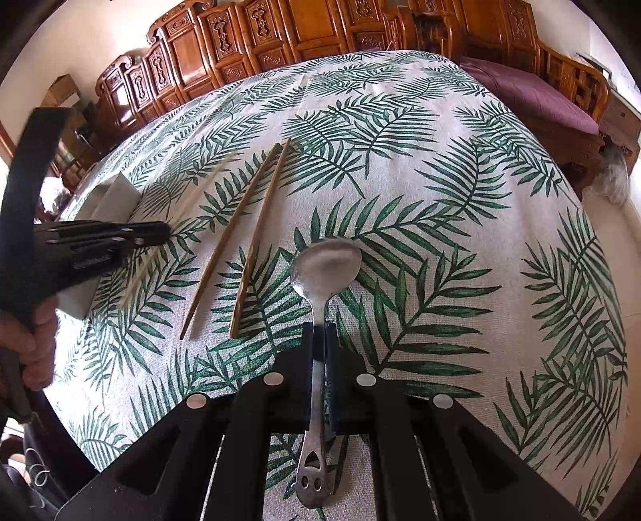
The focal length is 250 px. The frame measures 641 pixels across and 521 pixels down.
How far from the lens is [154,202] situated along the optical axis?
259 mm

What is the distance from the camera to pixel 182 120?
440 mm

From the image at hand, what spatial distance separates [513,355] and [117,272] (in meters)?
0.358

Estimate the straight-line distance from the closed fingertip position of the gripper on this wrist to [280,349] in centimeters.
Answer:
2.5

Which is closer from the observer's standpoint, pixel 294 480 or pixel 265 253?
pixel 294 480

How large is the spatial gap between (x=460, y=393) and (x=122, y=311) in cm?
27.4

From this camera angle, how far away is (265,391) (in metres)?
0.073

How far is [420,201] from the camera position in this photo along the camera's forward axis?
161 mm

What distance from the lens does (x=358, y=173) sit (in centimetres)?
18.8

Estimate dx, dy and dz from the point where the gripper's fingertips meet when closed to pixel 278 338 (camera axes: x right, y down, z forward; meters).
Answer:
(-0.025, 0.002, 0.008)

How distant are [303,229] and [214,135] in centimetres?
26.9

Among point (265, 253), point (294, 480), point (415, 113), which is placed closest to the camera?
point (294, 480)

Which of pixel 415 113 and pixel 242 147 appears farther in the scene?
pixel 242 147

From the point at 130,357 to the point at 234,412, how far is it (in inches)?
6.45

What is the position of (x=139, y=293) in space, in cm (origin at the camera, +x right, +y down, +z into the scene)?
(-16.7, 2.2, 18.5)

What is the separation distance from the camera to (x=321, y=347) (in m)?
0.113

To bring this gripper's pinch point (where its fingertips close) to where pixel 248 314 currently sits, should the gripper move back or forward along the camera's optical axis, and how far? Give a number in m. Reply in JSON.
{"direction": "forward", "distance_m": 0.020}

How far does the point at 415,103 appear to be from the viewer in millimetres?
237

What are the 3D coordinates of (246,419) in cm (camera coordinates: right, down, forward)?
(-2.1, 4.3, 6.1)

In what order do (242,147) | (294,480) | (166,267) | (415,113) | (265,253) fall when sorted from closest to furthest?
(294,480)
(265,253)
(166,267)
(415,113)
(242,147)

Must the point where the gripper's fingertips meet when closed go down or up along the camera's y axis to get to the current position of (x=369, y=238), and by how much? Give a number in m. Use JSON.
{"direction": "up", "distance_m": 0.057}

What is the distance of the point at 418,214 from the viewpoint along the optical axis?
0.156m

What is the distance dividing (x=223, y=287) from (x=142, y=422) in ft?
0.420

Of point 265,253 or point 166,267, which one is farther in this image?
point 166,267

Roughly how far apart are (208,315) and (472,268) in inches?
6.82

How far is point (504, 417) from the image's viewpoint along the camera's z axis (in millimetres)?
83

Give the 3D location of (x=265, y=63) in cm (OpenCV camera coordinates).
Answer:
(-26.6, -103.0, 88.8)
